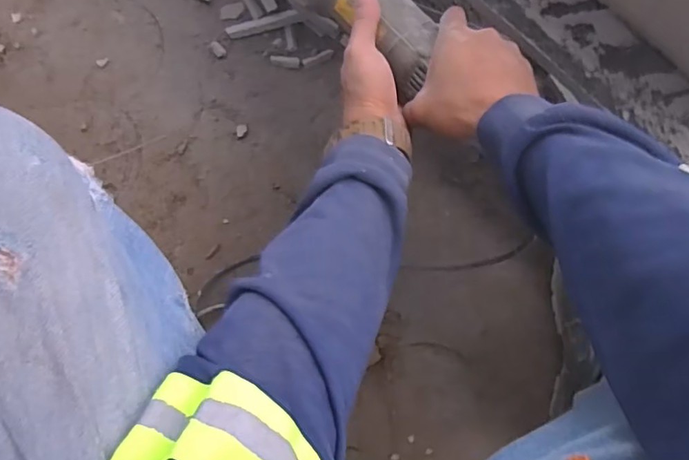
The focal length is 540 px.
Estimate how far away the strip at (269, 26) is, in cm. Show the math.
Edges: (226, 35), (302, 14)
Actual span ≈ 10.7 cm
Span in pixels = √((302 − 226)² + (35 − 14)²) = 79 px
Distance = focal length × actual span / span in pixels = 540 × 10.7 / 79 = 73.1 cm
